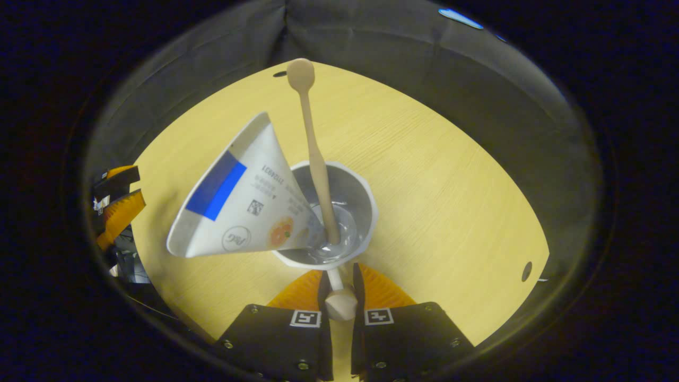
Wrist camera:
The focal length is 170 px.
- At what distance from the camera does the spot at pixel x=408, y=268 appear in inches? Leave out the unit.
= 7.5
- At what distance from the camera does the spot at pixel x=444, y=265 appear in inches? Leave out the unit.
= 7.4
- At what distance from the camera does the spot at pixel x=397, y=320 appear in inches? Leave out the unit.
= 2.5
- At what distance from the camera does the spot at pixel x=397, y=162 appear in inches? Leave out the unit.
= 9.6
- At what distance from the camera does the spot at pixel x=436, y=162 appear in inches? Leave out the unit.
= 9.8
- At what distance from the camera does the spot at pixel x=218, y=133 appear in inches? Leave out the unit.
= 10.7
